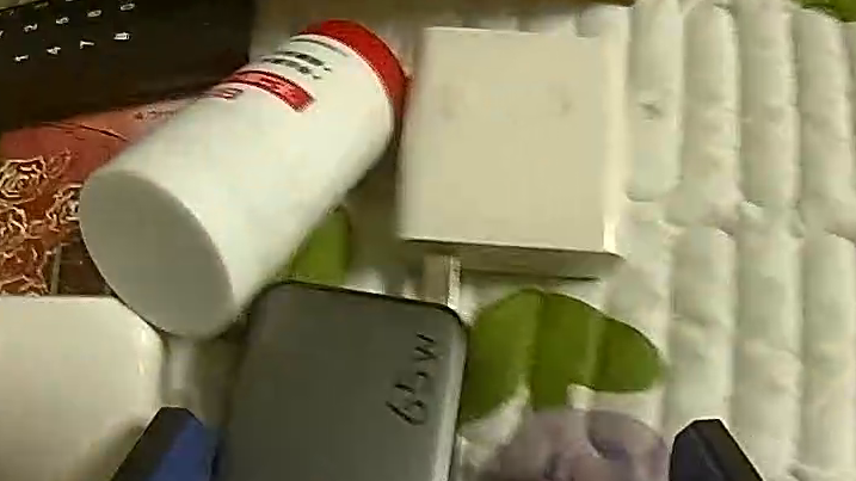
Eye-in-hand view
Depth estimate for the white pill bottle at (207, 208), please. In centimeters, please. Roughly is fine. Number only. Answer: 11
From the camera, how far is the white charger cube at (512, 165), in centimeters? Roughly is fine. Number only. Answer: 15
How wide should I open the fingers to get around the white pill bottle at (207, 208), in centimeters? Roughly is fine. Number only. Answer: 3
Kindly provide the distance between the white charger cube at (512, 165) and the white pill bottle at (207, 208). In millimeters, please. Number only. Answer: 66
